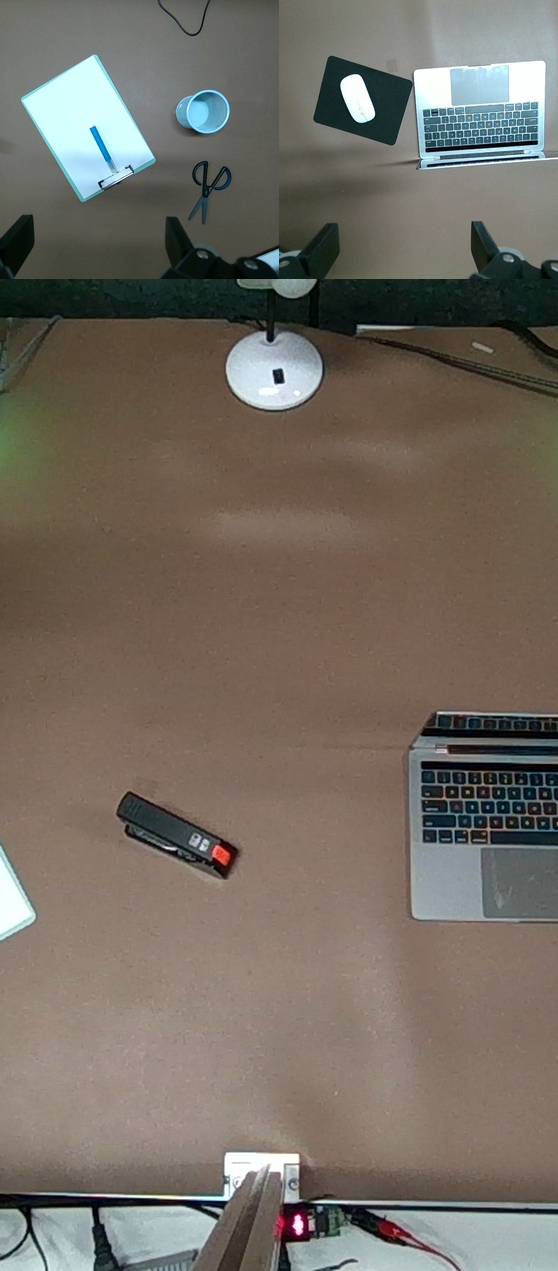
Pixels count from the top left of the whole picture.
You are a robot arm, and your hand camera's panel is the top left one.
| the scissors near 208,186 depth | 56.9 cm |
| the clipboard near 66,107 est. width | 22.2 cm |
| depth reading for the clipboard near 66,107 | 56.6 cm |
